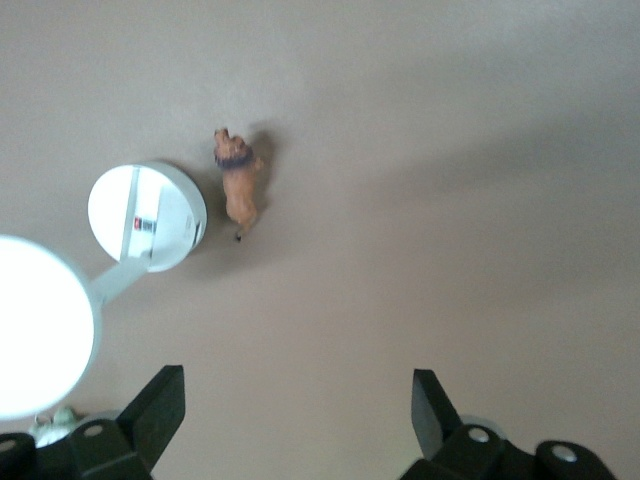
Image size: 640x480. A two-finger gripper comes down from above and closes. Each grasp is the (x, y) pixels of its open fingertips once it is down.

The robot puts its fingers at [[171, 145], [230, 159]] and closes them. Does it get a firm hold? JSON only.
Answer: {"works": false, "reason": "finger_hits_object"}

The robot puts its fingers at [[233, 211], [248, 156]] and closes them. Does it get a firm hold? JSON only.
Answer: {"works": false, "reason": "too_narrow"}

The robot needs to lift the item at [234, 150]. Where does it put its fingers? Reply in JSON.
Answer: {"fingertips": [[217, 176], [266, 176]]}

